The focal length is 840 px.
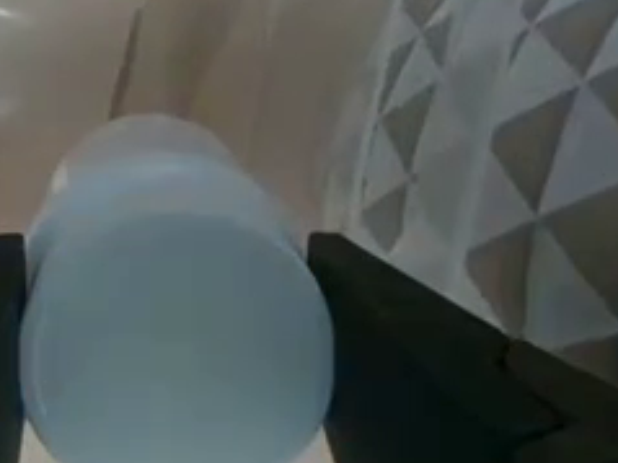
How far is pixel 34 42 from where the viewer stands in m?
0.171

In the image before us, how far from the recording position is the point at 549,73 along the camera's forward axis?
11.4cm

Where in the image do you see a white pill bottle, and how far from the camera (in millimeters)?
(174,345), 91 millimeters

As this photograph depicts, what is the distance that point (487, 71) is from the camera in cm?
12.8

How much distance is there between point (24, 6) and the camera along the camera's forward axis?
0.553 ft

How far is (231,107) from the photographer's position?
7.32 inches

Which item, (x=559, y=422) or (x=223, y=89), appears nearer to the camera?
(x=559, y=422)

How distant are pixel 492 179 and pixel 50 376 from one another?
6.2cm

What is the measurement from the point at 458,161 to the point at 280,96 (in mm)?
71

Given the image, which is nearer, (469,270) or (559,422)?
(559,422)

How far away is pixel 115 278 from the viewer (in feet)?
0.291

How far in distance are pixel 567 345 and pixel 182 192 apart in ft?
0.147

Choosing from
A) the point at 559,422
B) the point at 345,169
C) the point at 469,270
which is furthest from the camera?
the point at 345,169

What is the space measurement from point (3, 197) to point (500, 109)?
10.8 centimetres

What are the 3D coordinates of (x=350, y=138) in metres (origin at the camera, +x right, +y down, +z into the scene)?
(0.007, -0.019, 0.170)

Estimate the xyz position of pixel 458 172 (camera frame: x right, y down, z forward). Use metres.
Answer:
(0.020, -0.009, 0.126)

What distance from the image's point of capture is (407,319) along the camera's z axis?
86mm

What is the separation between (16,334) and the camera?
0.087 metres
